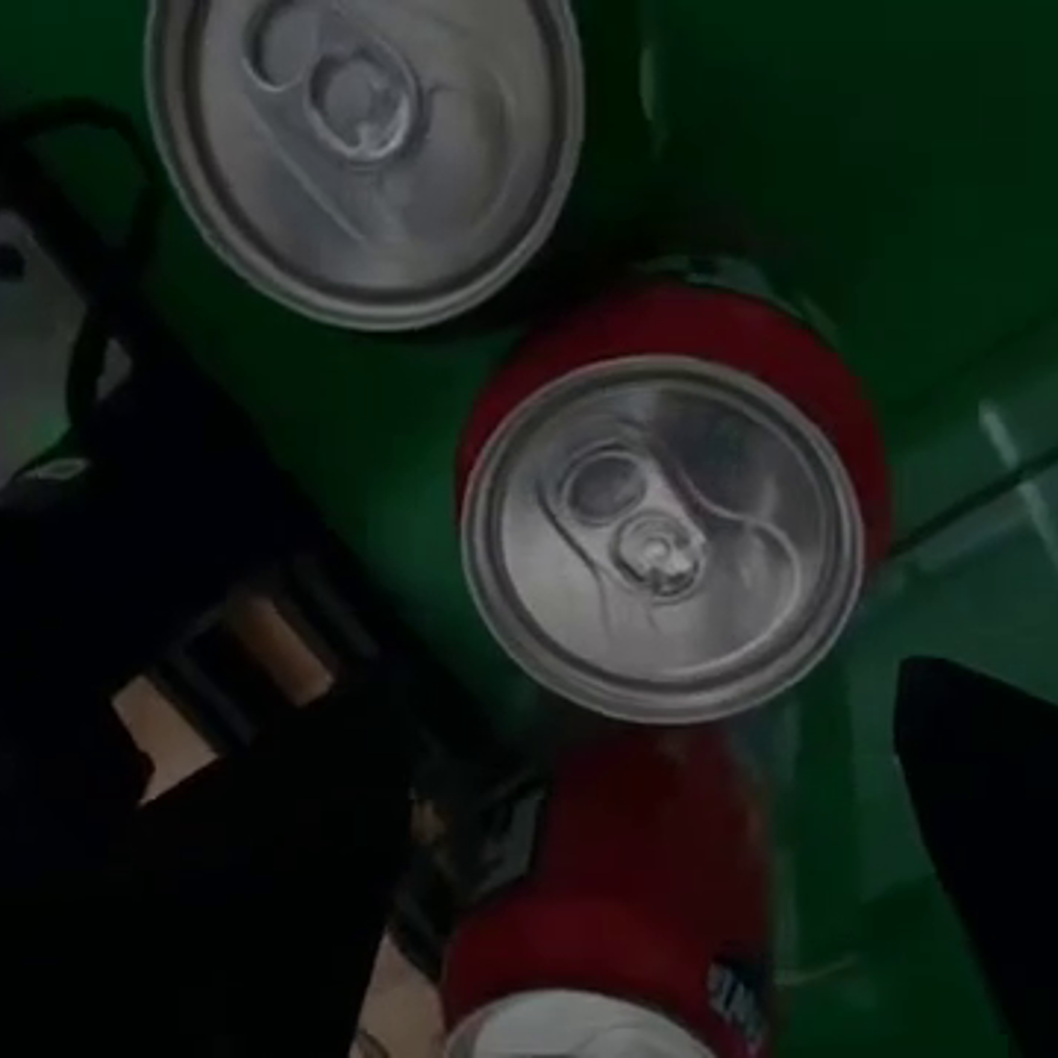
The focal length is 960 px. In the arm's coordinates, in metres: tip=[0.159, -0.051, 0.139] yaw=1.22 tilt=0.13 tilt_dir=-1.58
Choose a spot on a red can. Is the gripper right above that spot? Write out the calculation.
Red can: pixel (609, 944)
Spot straight below the gripper: (659, 596)
Gap right in the image ≈ -0.006 m
Gap up in the image ≈ -0.074 m
Image right, in the arm's axes = (cos(yaw), sin(yaw)) = (cos(1.22), sin(1.22)) = (0.344, 0.939)
Image up, in the arm's axes = (-sin(yaw), cos(yaw)) = (-0.939, 0.344)
Move = gap right * image right + gap up * image up = -0.006 * (0.344, 0.939) + (-0.074) * (-0.939, 0.344) = (0.067, -0.031) m
New position = tip + move = (0.159, -0.051) + (0.067, -0.031) = (0.226, -0.082) m
Length of the move = sqrt(0.067^2 + (-0.031)^2) = 0.074 m
Lined up (within 0.02 m)? 0.074 >= 0.02, so no
